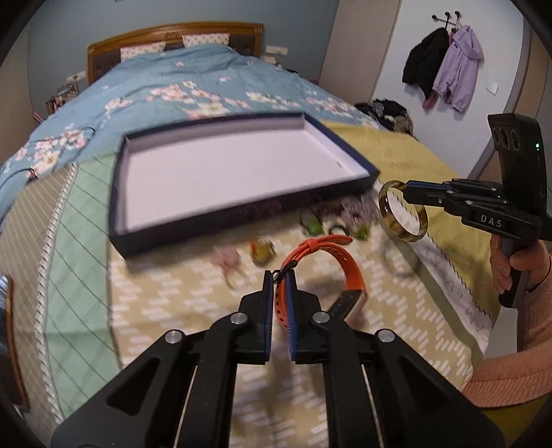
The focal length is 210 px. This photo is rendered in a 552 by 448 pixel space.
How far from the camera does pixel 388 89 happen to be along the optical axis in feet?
4.812

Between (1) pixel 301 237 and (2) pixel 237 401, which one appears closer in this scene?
(2) pixel 237 401

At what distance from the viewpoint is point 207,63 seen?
1192 millimetres

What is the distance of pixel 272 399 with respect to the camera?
0.100 metres

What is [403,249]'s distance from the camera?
0.674 ft

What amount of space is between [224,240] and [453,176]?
0.553 m

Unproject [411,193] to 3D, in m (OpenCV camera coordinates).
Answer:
(0.130, -0.029, 0.177)

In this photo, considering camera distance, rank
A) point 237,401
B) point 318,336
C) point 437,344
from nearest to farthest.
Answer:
point 318,336, point 237,401, point 437,344

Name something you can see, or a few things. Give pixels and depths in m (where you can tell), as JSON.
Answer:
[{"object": "pink bracelet", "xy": [229, 262]}, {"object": "orange watch", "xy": [345, 265], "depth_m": 0.146}, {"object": "yellow ring", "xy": [262, 253]}, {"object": "shallow dark-blue tray", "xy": [192, 225], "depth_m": 0.163}]

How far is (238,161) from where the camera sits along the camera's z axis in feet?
0.832

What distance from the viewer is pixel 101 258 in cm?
13.7

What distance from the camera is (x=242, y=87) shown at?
0.844 m

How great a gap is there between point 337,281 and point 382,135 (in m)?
0.414

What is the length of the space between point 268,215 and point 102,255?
6.46 inches

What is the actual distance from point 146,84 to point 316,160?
828mm

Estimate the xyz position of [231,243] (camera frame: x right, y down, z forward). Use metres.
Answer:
(-0.039, 0.018, 0.177)

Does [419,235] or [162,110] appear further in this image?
[162,110]

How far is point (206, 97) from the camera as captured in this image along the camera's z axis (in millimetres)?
592
